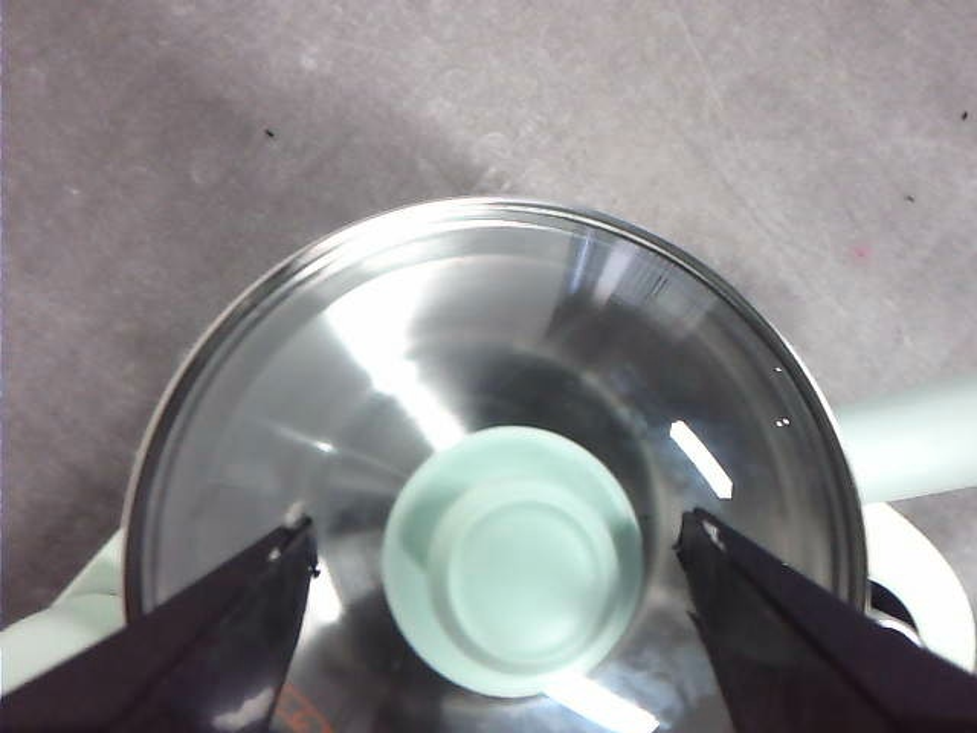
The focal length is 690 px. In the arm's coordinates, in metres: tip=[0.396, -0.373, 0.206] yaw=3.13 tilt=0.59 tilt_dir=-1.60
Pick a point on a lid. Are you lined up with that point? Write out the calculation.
Lid: pixel (544, 487)
Going straight down, the gripper lands at: (505, 533)
Gap right in the picture ≈ 0.006 m
Gap up in the picture ≈ 0.007 m
Picture right, in the arm's axes = (cos(yaw), sin(yaw)) = (cos(3.13), sin(3.13)) = (-1.000, 0.012)
Picture up, in the arm's axes = (-sin(yaw), cos(yaw)) = (-0.012, -1.000)
Move = gap right × picture right + gap up × picture up = 0.006 × (-1.000, 0.012) + 0.007 × (-0.012, -1.000) = (-0.006, -0.007) m
Target = tip + move = (0.396, -0.373) + (-0.006, -0.007) = (0.390, -0.380) m
Distance to move = √((-0.006)² + (-0.007)²) = 0.009 m
Lined up (within 0.02 m)? 0.009 < 0.02, so yes
